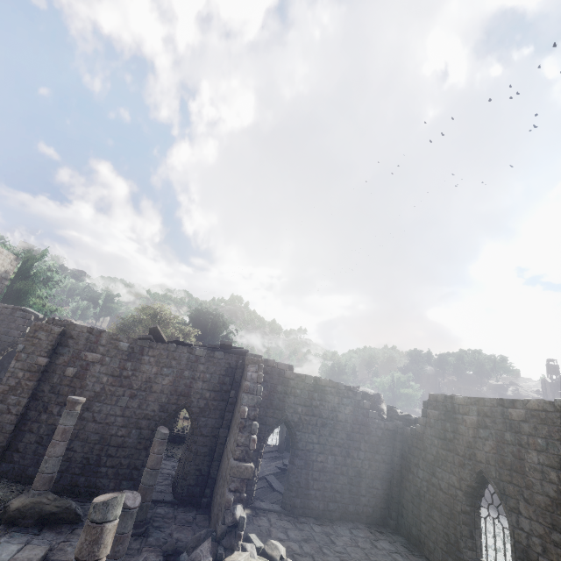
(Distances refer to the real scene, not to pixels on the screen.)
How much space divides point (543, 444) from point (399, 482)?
821 centimetres

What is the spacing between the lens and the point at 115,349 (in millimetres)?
14250

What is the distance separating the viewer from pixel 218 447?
535 inches

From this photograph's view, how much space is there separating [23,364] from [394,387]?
225ft

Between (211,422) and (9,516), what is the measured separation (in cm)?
738

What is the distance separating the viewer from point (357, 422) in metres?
15.8

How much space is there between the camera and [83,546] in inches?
177

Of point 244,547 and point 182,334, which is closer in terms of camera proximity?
point 244,547

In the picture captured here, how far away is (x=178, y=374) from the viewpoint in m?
14.6

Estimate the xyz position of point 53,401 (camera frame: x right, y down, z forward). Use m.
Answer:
(-10.46, 5.57, 12.95)

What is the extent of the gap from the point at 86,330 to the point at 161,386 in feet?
15.5

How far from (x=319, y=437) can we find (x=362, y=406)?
122 inches

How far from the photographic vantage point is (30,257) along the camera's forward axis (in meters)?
26.7

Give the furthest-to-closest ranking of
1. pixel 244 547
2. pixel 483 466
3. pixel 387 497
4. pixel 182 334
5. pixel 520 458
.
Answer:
1. pixel 182 334
2. pixel 387 497
3. pixel 483 466
4. pixel 520 458
5. pixel 244 547

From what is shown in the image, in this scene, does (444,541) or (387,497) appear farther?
(387,497)

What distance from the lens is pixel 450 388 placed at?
70188 mm

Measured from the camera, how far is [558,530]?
330 inches

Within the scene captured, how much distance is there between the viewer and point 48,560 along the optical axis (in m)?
7.96

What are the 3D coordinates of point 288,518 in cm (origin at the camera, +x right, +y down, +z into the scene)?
(40, 1130, 1332)

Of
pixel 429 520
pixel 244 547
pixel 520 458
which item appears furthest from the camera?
pixel 429 520

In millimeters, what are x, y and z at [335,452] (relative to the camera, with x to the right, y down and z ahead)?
(2943, 9254, 15070)

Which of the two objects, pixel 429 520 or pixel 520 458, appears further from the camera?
pixel 429 520

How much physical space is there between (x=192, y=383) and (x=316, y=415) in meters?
6.90
